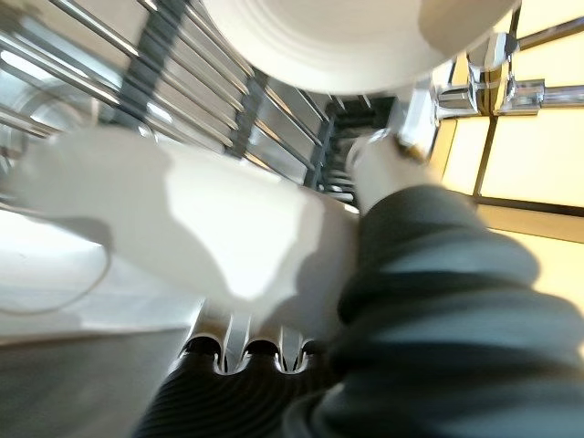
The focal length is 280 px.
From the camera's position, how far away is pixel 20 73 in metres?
0.131

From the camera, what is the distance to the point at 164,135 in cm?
19.0

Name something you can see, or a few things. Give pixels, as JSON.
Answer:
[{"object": "held plate", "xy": [182, 220]}]

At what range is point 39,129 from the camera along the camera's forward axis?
0.464 ft
